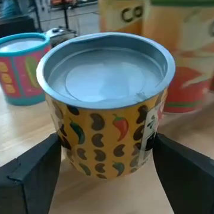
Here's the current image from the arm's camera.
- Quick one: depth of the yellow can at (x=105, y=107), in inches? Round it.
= 3
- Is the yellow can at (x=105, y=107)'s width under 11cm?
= Yes.
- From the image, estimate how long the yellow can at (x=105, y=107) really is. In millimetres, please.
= 77
